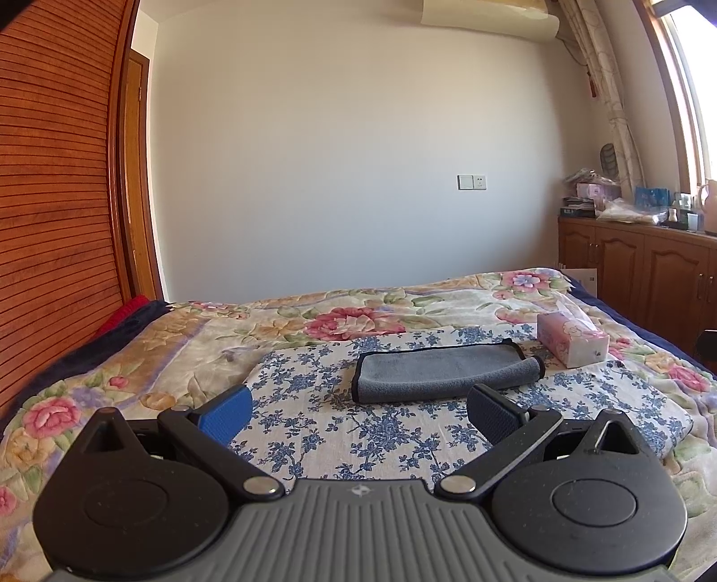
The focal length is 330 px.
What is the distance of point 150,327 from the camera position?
0.764 m

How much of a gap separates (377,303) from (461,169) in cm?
112.9

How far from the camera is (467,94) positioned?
60.82 inches

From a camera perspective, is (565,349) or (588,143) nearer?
(565,349)

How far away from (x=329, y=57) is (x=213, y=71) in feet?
2.293

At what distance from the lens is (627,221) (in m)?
1.133

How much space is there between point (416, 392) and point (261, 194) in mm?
1581

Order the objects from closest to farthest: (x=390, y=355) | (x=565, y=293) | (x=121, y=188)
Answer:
(x=390, y=355)
(x=121, y=188)
(x=565, y=293)

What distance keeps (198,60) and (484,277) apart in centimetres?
203.3

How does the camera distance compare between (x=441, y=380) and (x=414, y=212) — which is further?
(x=414, y=212)

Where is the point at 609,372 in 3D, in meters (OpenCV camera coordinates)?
(0.413, 0.104, 0.438)

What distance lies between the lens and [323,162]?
1659 millimetres

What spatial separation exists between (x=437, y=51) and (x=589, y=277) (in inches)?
59.96

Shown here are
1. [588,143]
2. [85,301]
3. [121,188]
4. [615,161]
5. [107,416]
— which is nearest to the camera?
[107,416]

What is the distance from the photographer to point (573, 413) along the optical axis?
362mm

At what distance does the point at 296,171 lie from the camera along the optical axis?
166.7cm

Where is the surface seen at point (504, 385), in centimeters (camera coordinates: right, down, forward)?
(20.5, 10.8, 44.3)

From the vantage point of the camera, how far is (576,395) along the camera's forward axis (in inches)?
15.74

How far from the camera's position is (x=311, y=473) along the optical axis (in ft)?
1.066

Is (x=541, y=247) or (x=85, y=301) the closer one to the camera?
(x=85, y=301)

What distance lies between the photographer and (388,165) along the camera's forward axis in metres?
1.671

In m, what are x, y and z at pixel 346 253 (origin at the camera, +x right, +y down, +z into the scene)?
(-0.086, -0.309, 1.802)

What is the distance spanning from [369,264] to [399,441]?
1.508 m
